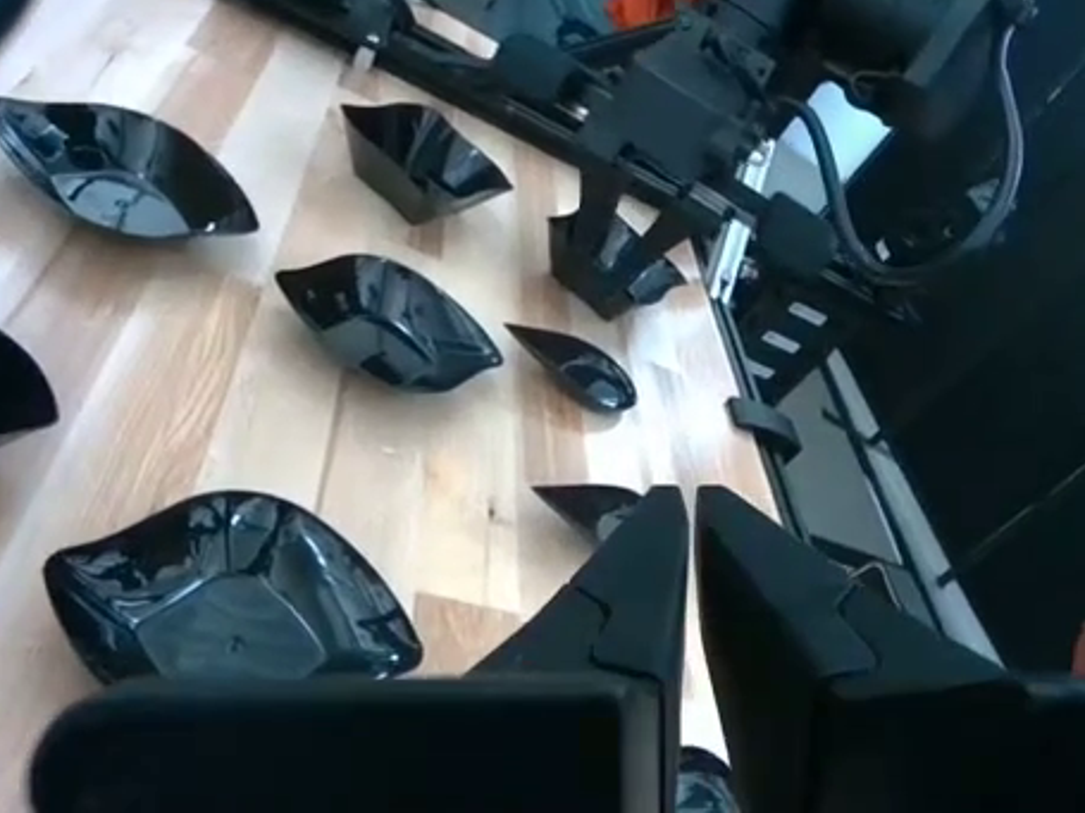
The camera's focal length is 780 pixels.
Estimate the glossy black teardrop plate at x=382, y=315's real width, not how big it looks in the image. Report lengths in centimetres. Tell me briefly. Looks like 5.5 cm.
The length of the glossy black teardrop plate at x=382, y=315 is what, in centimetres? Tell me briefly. 10.2 cm, roughly.
